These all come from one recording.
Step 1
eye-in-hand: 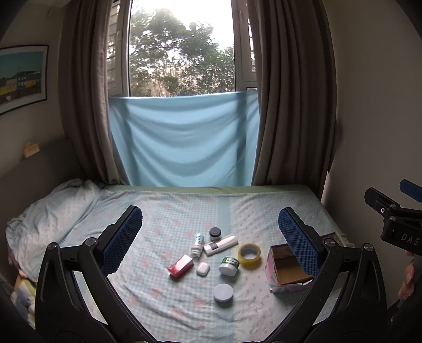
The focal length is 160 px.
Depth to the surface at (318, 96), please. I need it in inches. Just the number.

32.7

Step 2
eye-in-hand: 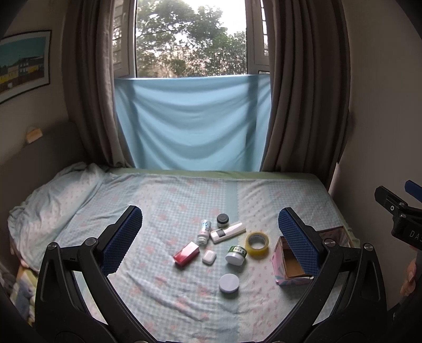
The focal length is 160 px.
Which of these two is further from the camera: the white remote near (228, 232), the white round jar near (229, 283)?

white remote

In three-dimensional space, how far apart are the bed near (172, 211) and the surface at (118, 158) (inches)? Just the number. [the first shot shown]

29.4

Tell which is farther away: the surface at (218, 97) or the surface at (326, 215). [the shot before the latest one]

surface at (218, 97)

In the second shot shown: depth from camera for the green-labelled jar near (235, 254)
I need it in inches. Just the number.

19.9

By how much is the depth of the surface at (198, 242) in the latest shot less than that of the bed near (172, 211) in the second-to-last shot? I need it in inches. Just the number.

10.4

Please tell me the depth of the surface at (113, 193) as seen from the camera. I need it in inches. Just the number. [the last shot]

34.7

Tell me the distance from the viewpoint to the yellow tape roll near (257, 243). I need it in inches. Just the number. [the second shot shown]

23.7

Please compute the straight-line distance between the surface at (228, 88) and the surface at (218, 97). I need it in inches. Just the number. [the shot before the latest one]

4.1

